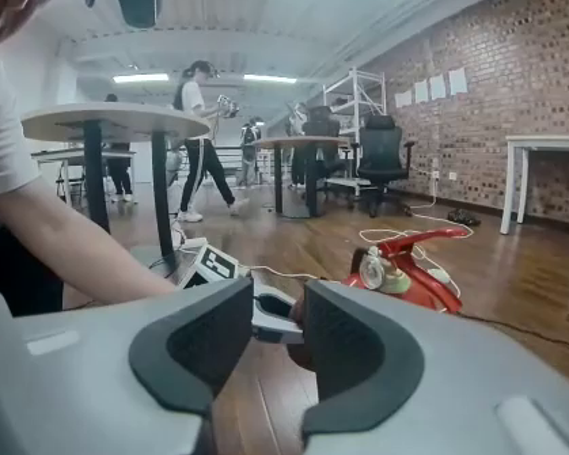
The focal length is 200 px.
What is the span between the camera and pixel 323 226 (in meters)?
1.681

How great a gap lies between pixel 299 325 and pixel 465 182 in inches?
100.27

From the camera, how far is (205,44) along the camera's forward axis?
2548mm

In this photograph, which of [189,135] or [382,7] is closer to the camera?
[189,135]

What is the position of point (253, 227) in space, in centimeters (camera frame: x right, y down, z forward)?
(-25.5, 0.3, 168.0)

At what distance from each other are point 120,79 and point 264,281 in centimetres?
494.3

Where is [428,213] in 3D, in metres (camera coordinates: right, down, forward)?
(1.434, -0.086, 1.811)

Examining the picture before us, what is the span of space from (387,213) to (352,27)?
3.047m

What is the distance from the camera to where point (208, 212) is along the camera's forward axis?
7.065 feet

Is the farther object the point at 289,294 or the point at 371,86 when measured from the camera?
the point at 371,86

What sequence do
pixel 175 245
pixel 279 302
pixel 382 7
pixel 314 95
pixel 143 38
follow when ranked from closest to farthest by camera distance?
pixel 279 302 → pixel 175 245 → pixel 382 7 → pixel 143 38 → pixel 314 95

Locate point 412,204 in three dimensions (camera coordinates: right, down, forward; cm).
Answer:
(151.6, -22.7, 220.3)

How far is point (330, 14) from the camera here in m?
1.968

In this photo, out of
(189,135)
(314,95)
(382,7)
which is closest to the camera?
(189,135)

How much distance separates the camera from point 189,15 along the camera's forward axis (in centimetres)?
189.1

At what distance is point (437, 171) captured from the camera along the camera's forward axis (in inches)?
82.62

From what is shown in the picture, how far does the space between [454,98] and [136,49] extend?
4.914 m

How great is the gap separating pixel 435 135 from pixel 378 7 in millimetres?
1963

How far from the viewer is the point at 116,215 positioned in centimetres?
190.3

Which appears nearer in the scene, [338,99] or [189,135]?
[189,135]

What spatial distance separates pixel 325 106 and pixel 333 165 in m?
0.727

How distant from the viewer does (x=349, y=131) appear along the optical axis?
2678mm

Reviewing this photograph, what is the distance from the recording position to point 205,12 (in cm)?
189.4
